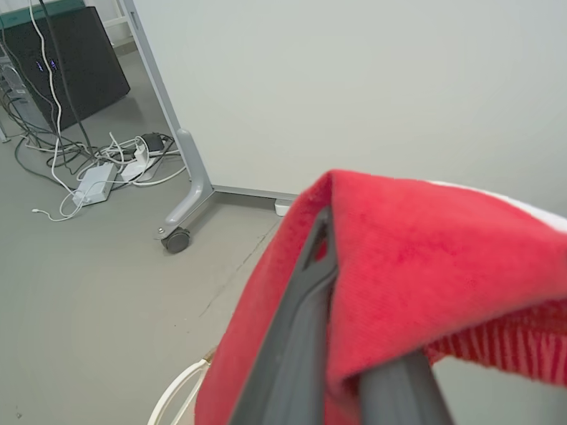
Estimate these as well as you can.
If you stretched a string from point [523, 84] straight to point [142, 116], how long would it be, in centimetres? 165.5 centimetres.
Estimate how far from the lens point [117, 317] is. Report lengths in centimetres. 78.5 centimetres.
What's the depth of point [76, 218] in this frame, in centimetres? 112.7 centimetres.
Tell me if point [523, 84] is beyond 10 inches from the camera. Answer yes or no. Yes.
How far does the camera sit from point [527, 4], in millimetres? 422 millimetres.
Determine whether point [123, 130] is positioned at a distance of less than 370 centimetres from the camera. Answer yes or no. Yes.
